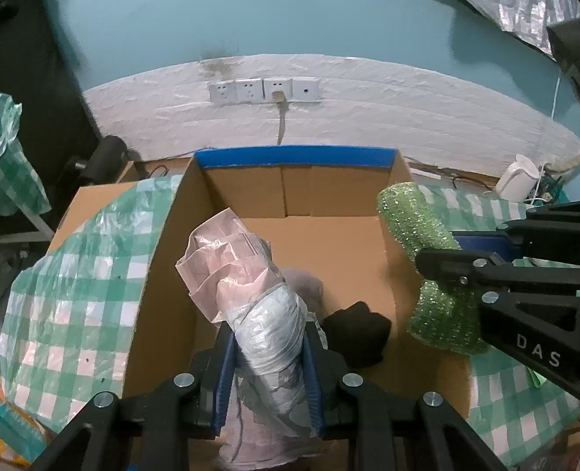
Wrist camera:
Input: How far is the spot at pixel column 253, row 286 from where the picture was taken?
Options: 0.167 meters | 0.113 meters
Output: 0.113 meters
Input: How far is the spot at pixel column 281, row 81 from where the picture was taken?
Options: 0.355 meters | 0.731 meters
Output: 0.731 meters
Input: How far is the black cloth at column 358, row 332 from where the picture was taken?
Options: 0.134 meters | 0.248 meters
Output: 0.248 meters
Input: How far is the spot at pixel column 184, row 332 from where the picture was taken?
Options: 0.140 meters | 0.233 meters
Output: 0.233 meters
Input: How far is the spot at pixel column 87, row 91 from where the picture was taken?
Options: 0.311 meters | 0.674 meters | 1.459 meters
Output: 0.674 meters
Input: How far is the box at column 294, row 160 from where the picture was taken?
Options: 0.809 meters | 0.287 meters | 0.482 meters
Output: 0.287 meters
